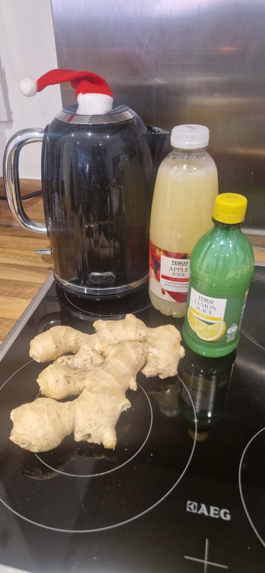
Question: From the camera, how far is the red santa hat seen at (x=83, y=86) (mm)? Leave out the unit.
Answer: 639

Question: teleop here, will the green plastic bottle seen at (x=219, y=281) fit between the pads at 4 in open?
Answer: yes

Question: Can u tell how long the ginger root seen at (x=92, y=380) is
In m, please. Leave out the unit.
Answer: 0.215

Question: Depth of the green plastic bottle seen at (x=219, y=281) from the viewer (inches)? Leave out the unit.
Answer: 23.1

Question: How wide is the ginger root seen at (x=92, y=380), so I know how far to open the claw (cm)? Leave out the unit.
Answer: 14.1

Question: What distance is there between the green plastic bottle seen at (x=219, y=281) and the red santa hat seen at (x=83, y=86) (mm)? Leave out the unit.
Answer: 292

